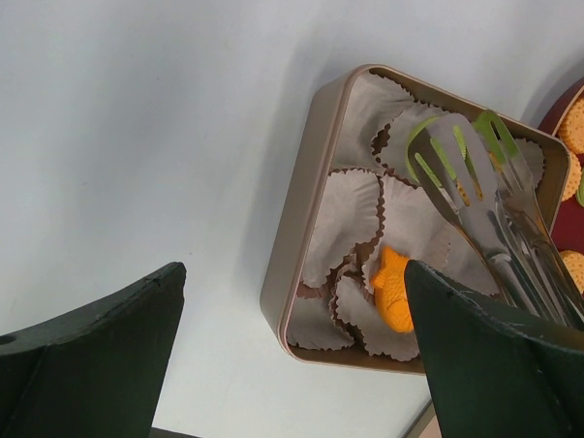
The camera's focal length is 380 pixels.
In this wrist-cam shot, is the red plate @ 578,229 on the left or the right side of the fingers? Answer in JSON.
Answer:
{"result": "right"}
is the orange cookie @ 578,265 more right than the gripper fingers
Answer in JSON.
Answer:
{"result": true}
How far away along the pointing direction is the orange cookie @ 578,265 from the gripper fingertips (m)? Answer in JSON.
Answer:
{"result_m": 0.108}
Along the approach direction, how far must the gripper still advance to reach the red plate @ 578,229 (m)? Answer in JSON.
Answer:
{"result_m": 0.139}
